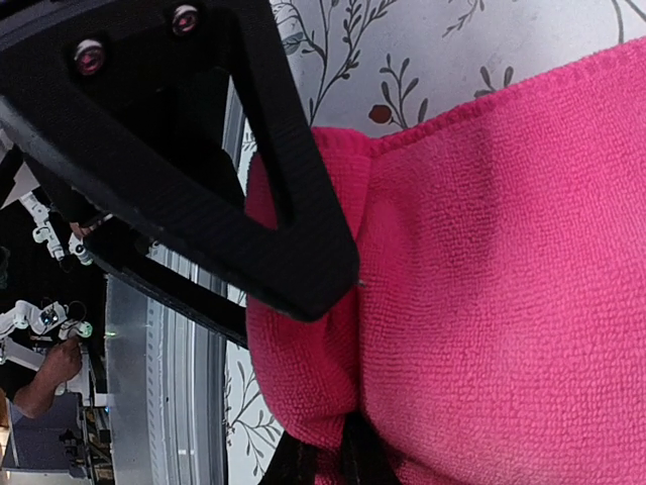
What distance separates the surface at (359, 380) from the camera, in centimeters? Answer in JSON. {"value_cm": 8.2}
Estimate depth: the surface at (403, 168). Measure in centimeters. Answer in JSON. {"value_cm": 9.1}
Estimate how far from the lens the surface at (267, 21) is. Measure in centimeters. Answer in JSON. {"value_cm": 6.4}
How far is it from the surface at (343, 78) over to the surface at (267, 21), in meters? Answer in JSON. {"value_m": 0.072}
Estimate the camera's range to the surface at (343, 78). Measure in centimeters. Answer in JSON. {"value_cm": 13.1}
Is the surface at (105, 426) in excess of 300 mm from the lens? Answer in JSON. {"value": true}
